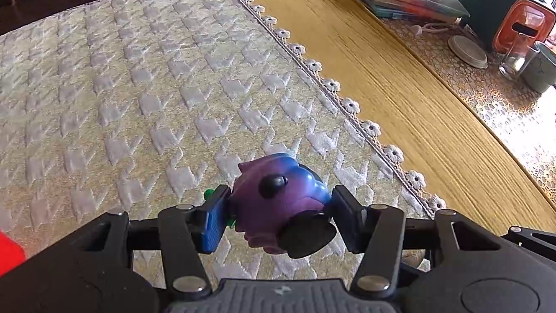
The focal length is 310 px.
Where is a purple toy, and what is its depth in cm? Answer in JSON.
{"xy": [279, 201], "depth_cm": 12.0}
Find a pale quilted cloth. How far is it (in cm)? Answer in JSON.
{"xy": [134, 101], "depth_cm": 28.5}
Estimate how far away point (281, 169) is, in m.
0.128
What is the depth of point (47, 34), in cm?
32.6
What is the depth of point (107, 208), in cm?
21.0
